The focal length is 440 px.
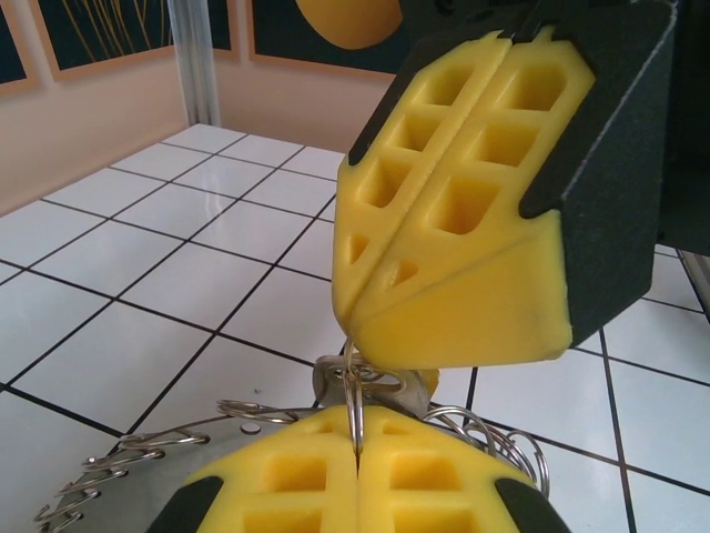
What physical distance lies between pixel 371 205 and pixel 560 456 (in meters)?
0.271

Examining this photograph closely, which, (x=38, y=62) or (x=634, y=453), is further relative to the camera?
(x=38, y=62)

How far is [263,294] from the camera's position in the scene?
0.390 metres

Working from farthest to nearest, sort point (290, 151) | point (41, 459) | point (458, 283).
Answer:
point (290, 151) > point (41, 459) > point (458, 283)

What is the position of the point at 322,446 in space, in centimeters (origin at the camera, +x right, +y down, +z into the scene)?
(-0.5, 3.0, 7.3)

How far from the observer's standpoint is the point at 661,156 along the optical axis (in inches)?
2.97

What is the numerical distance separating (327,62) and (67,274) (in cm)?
46.6

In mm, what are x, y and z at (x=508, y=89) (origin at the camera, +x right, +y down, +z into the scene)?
(28, -33, 79)

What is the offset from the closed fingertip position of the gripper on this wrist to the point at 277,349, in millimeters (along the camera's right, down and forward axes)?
(-59, 28, 246)

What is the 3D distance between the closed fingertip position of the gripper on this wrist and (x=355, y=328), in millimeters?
29

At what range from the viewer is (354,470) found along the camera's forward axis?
66 mm

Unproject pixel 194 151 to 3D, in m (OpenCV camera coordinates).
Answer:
(-0.228, -0.169, 0.629)

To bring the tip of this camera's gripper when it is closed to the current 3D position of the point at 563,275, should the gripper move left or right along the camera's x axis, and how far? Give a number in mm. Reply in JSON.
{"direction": "right", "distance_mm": 32}

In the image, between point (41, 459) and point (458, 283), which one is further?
point (41, 459)

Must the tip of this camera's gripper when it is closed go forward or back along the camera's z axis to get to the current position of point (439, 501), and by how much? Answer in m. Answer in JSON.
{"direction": "back", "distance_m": 0.035}

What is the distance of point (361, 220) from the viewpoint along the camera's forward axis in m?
0.086

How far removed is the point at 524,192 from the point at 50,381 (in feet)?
1.131

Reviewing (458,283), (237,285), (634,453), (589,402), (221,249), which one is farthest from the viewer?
(221,249)

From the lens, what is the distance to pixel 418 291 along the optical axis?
7.1cm

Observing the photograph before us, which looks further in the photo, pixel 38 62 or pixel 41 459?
pixel 38 62

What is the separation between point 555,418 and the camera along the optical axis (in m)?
0.306

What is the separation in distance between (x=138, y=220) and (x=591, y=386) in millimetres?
460

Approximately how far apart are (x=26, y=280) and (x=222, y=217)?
0.191 meters

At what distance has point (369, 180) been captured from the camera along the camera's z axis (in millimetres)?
91

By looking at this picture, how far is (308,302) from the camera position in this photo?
1.265ft

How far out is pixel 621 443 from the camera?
29.3cm

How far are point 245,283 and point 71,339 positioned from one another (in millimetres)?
142
